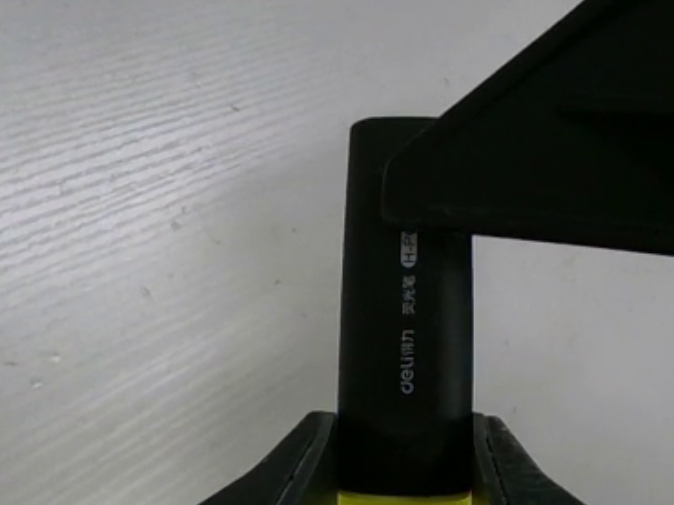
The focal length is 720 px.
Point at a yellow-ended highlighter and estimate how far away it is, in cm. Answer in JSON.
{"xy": [407, 332], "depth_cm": 13.9}
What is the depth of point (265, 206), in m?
0.254
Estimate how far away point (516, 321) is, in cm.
31.3
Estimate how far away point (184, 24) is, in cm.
24.7
